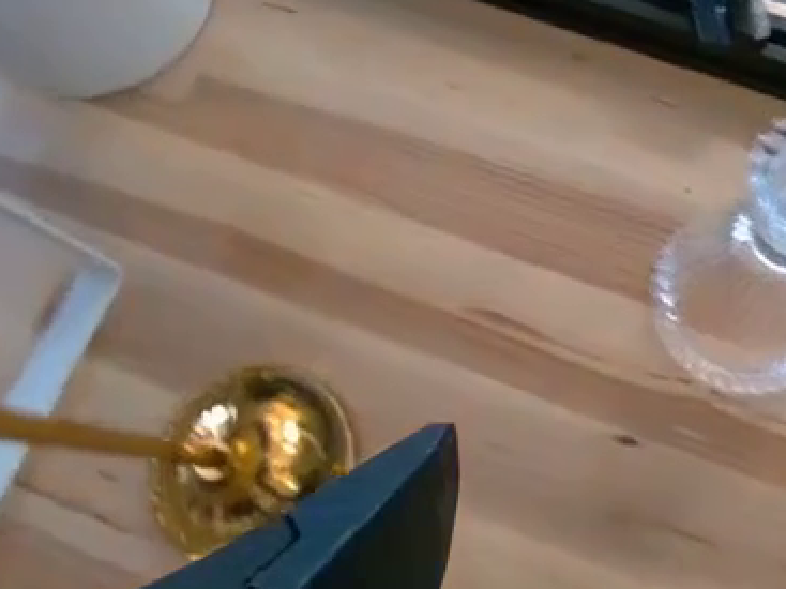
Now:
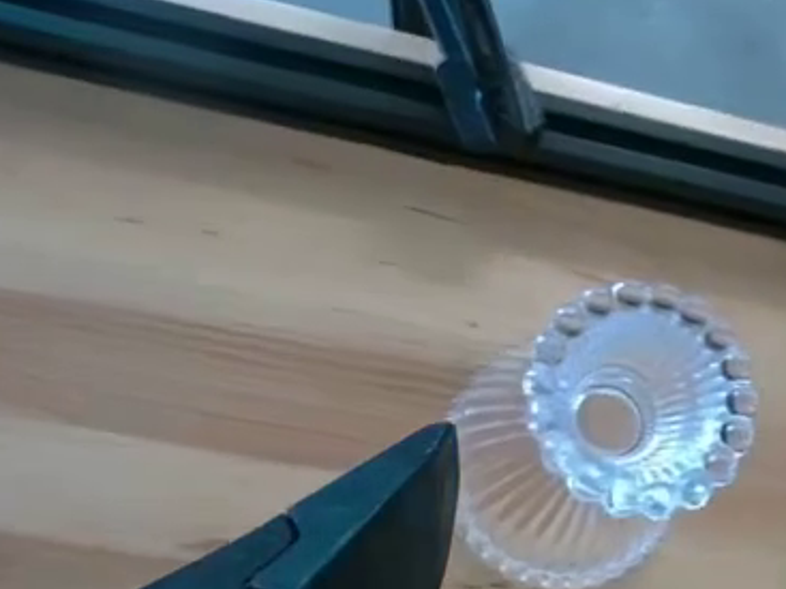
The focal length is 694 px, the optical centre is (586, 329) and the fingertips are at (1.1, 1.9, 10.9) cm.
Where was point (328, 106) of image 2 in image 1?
[602, 11]
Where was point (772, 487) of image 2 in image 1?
out of view
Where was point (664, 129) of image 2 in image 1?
out of view
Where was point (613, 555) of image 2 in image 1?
[776, 369]
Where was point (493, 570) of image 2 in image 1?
[681, 367]
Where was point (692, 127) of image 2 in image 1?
out of view
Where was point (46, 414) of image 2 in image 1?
[391, 208]
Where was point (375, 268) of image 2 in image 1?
[622, 140]
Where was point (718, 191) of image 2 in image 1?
out of view
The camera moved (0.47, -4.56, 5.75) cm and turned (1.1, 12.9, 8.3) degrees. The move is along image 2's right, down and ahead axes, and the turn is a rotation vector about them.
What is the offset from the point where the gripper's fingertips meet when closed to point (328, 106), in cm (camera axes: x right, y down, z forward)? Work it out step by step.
In image 1: (602, 11)
Lens distortion: small
With the camera's turn undone = (602, 11) rotated by (-1.1, -12.9, -8.3) degrees = (398, 31)
Parallax in y = 31 - 106 = -75 px
Pixels from centre = 31 - 329 = -298 px
Depth = (focal length * move down - pixels from centre * move ahead) / parallax = (694 * (-4.56) - (-298) * 5.75) / (-75) = (-3164.64 - (-1713.5)) / (-75) = -1451.14 / (-75) = 19.3 cm
Right of the camera = (x - centre x) * depth / focal length = (328 - 586) * 19.3 / 694 = -7.2 cm
Down from the camera = (y - centre y) * depth / focal length = (106 - 329) * 19.3 / 694 = -6.2 cm
Offset = (right, down, depth) - fingertips = (-7.2, -6.2, 19.3) - (1.1, 1.9, 10.9) = (-8.3, -8.1, 8.4) cm
Between the fingers? no
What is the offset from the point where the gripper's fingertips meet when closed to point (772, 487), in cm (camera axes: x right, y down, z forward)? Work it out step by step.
In image 1: out of view, so can't triangulate
Depth ~ 20.1 cm
Right of the camera = (x - centre x) * depth / focal length = (772 - 586) * 20.1 / 694 = 5.4 cm
Down from the camera = (y - centre y) * depth / focal length = (487 - 329) * 20.1 / 694 = 4.6 cm
Offset = (right, down, depth) - fingertips = (5.4, 4.6, 20.1) - (1.1, 1.9, 10.9) = (4.3, 2.7, 9.2) cm
Between the fingers? no
